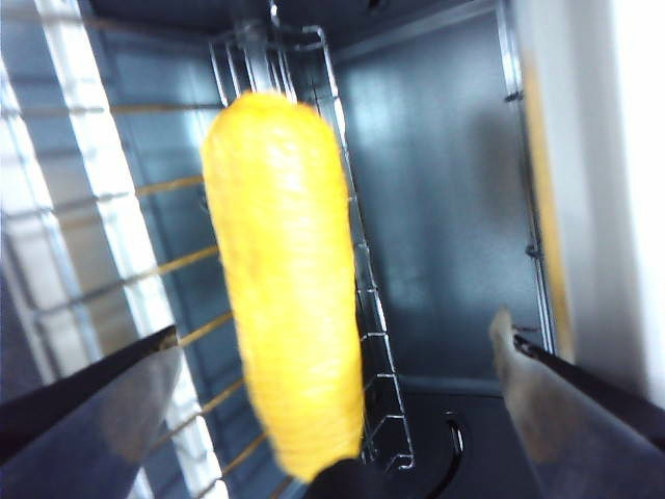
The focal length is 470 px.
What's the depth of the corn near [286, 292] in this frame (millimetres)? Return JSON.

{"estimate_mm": 128}

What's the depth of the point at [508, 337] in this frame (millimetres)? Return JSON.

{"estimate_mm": 108}

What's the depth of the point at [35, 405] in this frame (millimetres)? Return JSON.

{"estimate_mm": 77}

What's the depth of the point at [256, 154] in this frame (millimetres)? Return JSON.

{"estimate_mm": 126}

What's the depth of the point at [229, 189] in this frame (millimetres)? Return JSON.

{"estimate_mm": 130}

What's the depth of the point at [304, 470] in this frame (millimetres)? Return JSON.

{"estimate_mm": 126}

